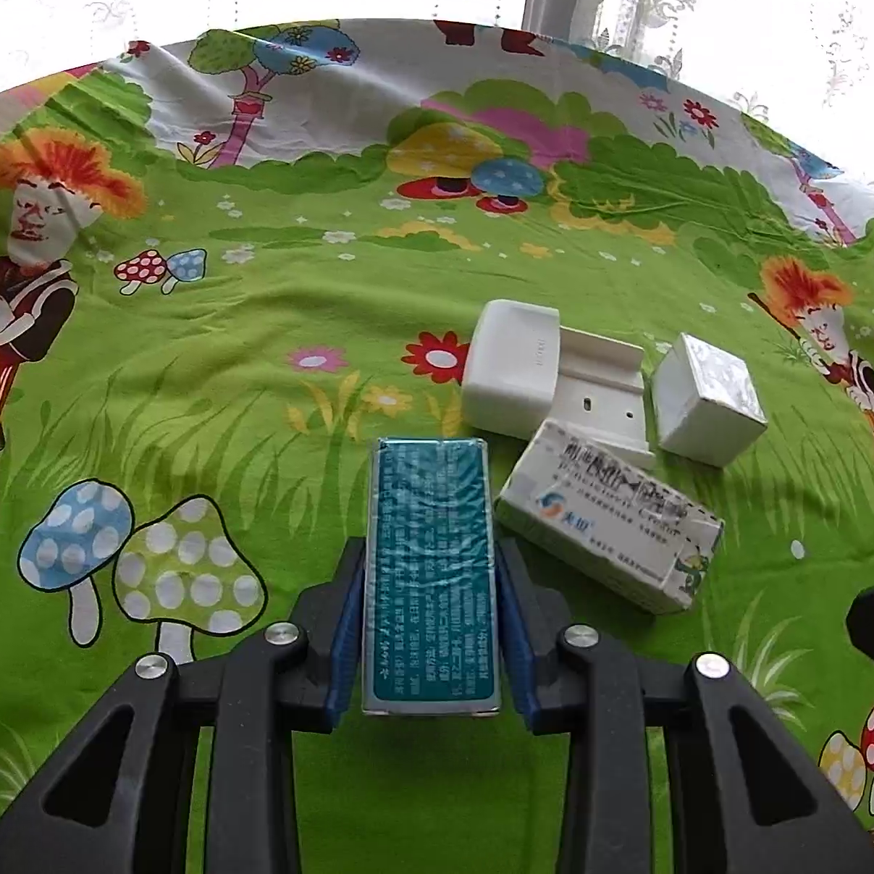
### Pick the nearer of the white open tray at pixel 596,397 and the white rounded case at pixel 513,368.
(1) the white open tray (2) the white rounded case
2

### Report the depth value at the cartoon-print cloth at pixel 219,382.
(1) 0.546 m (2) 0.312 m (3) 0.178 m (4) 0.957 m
3

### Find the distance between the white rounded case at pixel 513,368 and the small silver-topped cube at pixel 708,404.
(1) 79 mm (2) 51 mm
1

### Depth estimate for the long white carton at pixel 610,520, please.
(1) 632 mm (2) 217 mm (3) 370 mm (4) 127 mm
4

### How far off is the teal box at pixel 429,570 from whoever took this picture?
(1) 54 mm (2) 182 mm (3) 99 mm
3

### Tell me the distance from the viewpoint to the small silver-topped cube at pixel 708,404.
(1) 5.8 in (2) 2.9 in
1

